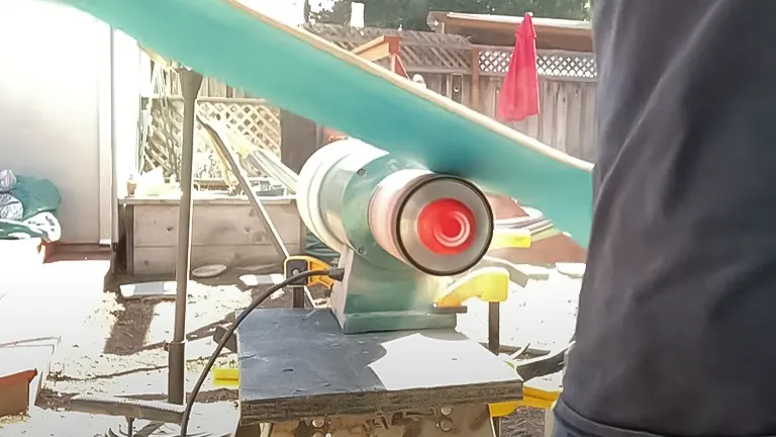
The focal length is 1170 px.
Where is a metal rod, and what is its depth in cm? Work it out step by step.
Position in the image: (185, 244)
Edge pixels: (176, 402), (191, 71)
Size in the image = sqrt((191 - 176)^2 + (402 - 71)^2) = 331 px
True size: about 80.0 cm
Depth = focal length * true size / size in the image = 1170 * 80.0 / 331 = 282.8 cm
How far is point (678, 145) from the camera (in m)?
1.87
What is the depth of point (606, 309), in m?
1.91
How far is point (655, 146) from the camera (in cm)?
188.2
